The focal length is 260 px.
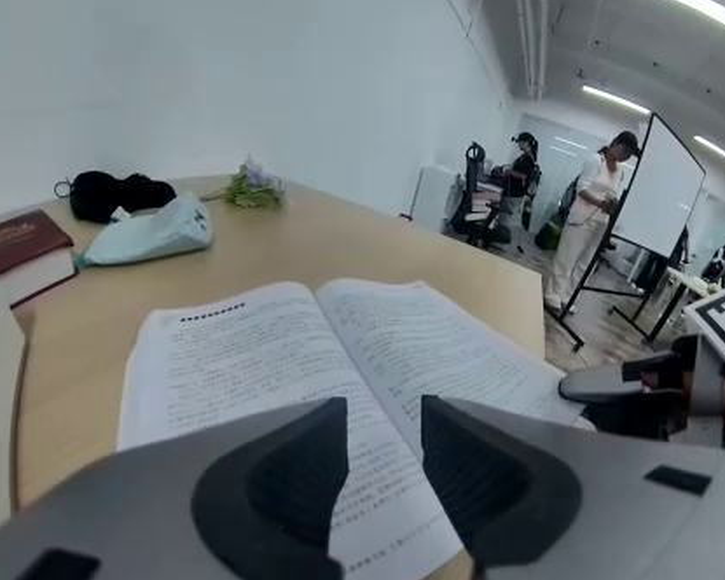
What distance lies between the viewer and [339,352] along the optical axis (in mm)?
228

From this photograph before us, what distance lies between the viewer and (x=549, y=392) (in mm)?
219

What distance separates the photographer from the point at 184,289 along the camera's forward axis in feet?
0.909

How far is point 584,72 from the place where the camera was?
2776 millimetres

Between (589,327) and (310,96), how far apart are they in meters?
2.694

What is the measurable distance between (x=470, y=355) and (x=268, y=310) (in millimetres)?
213

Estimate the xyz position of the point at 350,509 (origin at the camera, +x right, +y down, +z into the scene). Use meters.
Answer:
(-0.008, 0.121, 0.123)

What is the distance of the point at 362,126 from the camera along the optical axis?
1282 millimetres

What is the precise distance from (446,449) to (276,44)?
1157mm

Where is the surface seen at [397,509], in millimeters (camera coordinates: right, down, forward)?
(18, 124, 125)

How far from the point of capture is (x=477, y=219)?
7.121ft

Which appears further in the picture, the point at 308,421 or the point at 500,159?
the point at 500,159

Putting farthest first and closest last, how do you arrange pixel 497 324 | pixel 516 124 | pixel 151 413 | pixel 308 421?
pixel 516 124 > pixel 497 324 > pixel 151 413 > pixel 308 421

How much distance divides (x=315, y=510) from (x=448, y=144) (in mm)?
2816

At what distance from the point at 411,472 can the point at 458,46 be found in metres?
2.717

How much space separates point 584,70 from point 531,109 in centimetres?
123.1

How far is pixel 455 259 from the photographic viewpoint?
0.520 metres

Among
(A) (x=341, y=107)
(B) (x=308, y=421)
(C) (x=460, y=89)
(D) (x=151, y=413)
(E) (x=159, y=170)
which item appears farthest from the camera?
(C) (x=460, y=89)

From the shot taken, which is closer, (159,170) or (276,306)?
(276,306)

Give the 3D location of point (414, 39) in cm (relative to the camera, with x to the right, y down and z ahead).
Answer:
(30.4, -155.2, 120.5)

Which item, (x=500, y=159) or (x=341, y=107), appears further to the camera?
(x=500, y=159)

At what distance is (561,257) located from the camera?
197.6 cm

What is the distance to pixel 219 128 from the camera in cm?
72.6
